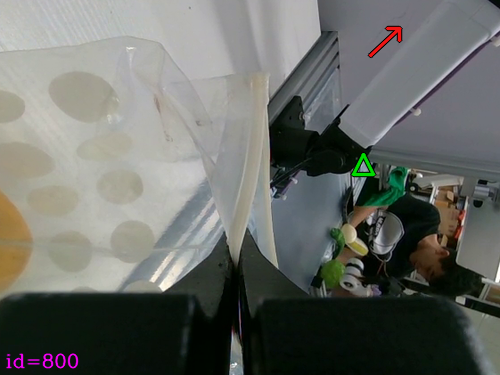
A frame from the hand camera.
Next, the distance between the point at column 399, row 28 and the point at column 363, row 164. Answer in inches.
Approx. 20.9 in

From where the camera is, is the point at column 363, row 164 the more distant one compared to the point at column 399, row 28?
Yes

